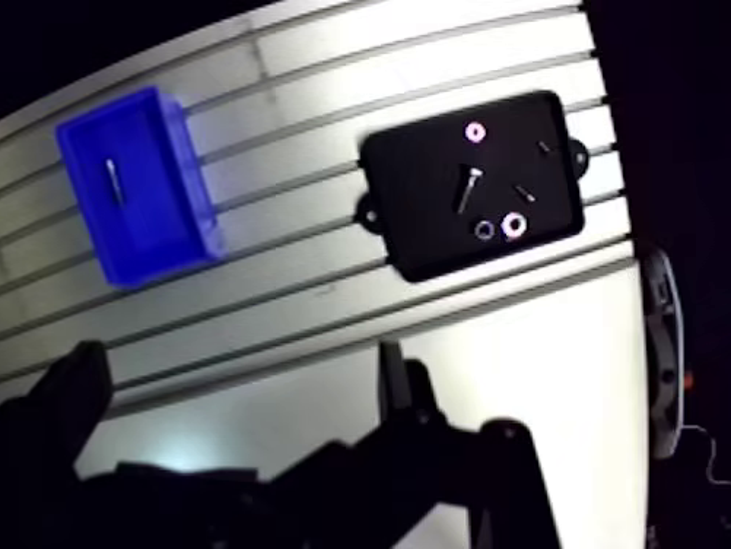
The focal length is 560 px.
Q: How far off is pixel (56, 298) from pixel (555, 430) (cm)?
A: 58.9 cm.
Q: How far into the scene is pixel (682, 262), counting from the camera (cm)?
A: 160.3 cm.
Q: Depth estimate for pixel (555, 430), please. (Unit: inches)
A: 24.4 in.
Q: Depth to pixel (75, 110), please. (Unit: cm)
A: 49.2 cm.
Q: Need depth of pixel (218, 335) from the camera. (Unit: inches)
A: 22.3 in.
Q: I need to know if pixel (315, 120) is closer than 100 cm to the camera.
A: Yep.
